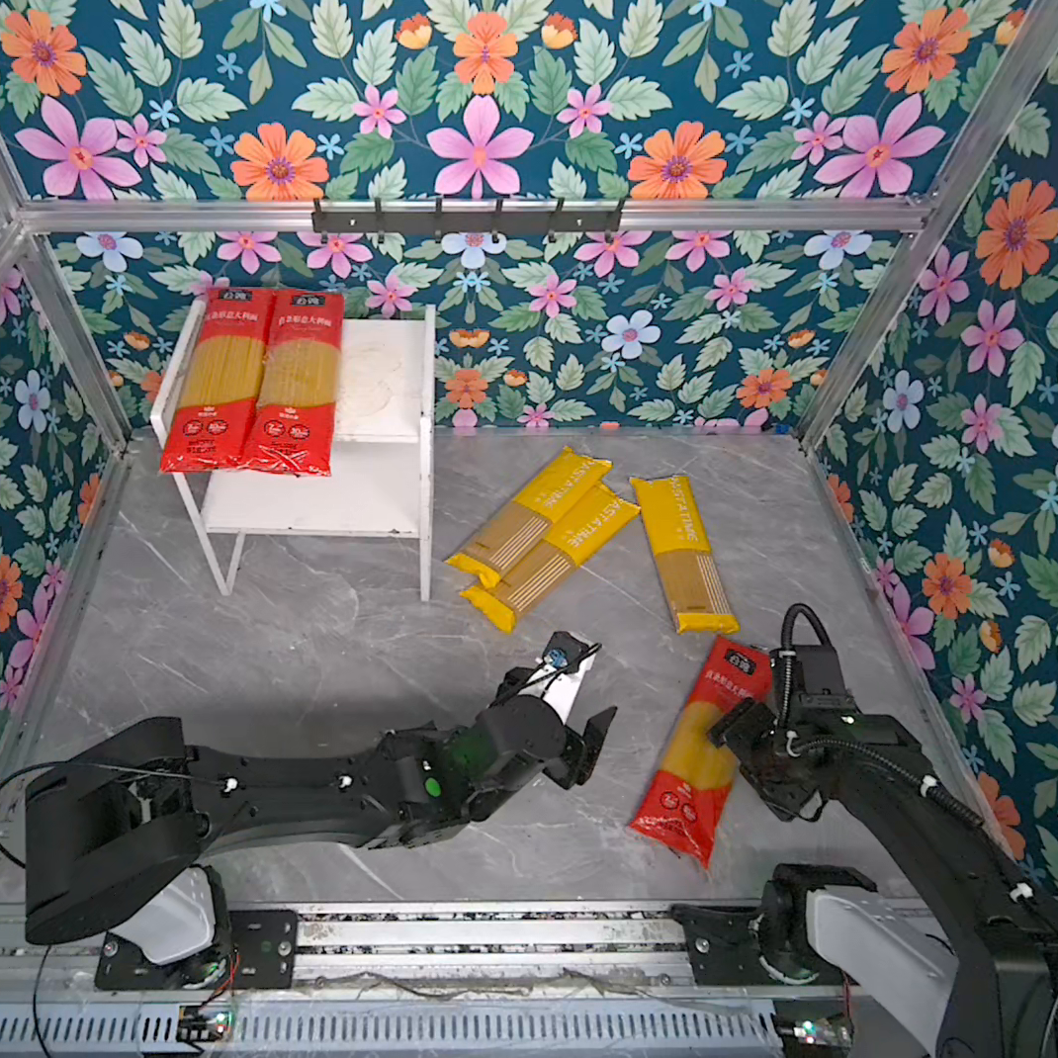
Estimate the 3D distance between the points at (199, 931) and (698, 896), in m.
0.53
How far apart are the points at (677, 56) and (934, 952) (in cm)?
88.1
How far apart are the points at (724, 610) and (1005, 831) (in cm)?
40.0
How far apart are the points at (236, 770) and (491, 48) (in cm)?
77.7
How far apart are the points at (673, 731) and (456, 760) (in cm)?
41.6
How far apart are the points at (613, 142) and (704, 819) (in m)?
0.81
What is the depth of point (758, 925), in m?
0.76
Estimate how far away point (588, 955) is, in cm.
76.3
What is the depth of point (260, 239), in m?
1.00
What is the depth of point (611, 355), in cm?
115.0
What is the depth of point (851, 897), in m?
0.63
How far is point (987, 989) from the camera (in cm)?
41.7
